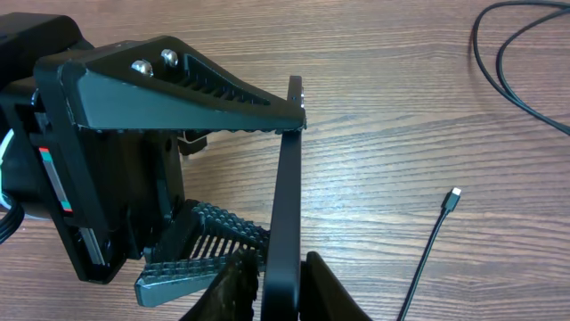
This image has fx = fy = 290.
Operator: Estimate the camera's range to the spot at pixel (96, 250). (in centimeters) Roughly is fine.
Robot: Somewhere near 13cm.
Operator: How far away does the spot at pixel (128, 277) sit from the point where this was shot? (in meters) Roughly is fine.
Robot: I'd say 0.33m.
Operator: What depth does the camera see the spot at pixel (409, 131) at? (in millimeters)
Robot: The spot at pixel (409, 131) sits about 352mm away.
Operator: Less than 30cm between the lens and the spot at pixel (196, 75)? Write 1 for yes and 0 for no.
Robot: 1
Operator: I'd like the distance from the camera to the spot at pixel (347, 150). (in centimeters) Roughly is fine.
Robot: Maybe 35cm.
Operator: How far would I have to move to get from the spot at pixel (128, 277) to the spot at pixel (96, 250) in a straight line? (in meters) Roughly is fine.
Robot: I get 0.23m.
